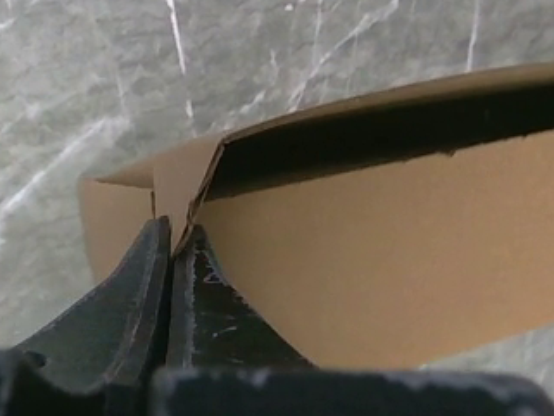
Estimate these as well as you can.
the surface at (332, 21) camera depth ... 39.4 cm.
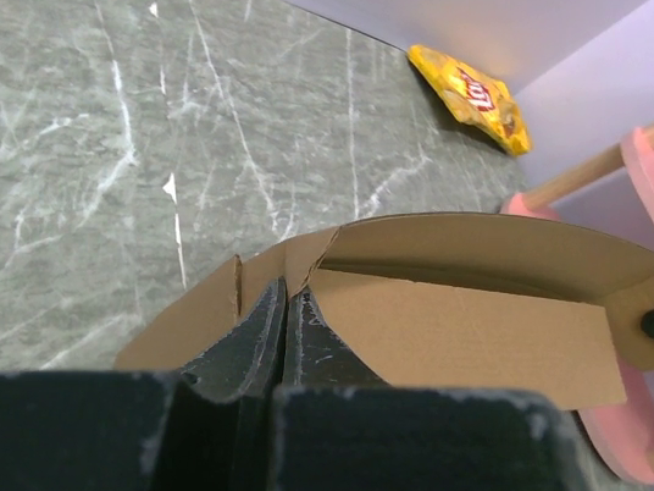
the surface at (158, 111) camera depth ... 40.5 cm.
